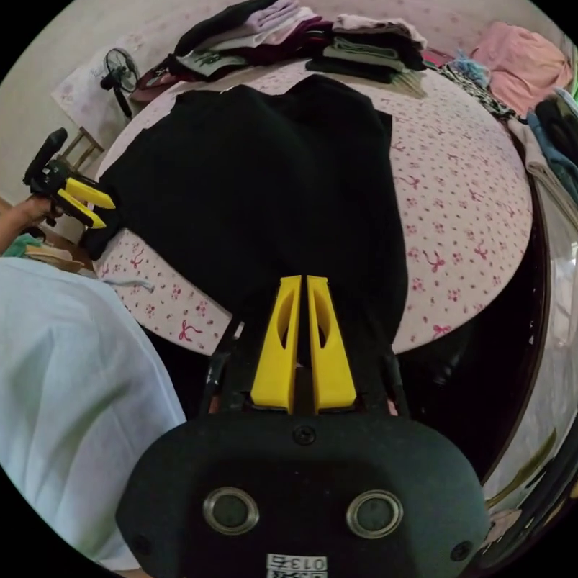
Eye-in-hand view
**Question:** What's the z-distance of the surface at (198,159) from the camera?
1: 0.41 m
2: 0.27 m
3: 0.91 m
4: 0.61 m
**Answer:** 2

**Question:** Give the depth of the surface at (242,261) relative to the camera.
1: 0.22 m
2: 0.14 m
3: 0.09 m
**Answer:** 1

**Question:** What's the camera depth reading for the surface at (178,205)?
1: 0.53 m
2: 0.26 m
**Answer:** 2

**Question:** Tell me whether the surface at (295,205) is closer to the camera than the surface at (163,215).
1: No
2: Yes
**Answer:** 2

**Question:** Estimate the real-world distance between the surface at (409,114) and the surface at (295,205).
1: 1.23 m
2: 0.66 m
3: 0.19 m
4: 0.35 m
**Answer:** 4

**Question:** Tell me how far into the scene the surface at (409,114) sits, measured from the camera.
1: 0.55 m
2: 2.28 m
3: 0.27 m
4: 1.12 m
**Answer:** 3

